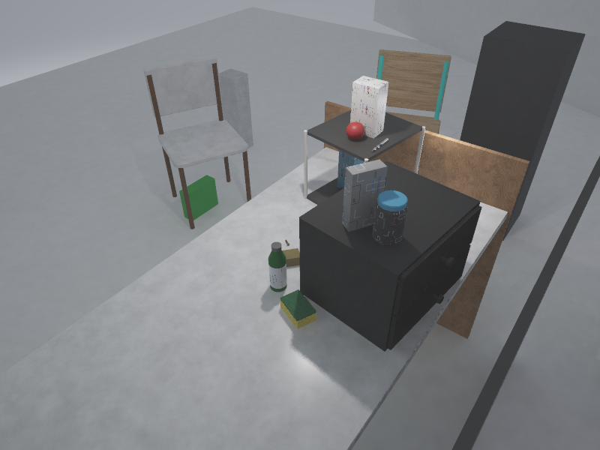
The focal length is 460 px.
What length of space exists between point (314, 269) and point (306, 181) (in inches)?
20.79

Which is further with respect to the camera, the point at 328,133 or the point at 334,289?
the point at 328,133

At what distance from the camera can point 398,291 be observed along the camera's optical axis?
109.8cm

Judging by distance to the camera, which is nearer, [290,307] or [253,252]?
[290,307]

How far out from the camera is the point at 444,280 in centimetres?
132.0

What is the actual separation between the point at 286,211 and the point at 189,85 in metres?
1.390

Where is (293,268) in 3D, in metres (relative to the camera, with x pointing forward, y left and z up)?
(1.487, 0.020, -0.140)

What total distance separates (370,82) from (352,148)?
0.220 m

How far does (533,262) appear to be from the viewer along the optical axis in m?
2.563

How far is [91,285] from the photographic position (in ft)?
8.060

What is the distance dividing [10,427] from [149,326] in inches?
15.14

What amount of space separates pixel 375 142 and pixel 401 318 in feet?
2.067

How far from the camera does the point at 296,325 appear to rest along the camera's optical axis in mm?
1290

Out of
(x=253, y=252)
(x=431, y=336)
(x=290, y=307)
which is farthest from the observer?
(x=431, y=336)

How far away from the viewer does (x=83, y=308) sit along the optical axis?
2331 mm

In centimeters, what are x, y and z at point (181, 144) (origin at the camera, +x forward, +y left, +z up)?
(269.7, 69.0, 46.8)

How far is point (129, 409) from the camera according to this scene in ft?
3.661

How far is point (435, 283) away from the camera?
1267 mm

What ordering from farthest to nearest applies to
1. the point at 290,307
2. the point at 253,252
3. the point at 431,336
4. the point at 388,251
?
1. the point at 431,336
2. the point at 253,252
3. the point at 290,307
4. the point at 388,251

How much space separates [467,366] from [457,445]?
5.136 feet

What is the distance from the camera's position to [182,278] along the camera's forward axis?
145.7cm

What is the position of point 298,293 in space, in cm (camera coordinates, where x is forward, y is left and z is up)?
(134.9, 0.5, -19.9)

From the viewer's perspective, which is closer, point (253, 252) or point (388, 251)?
point (388, 251)
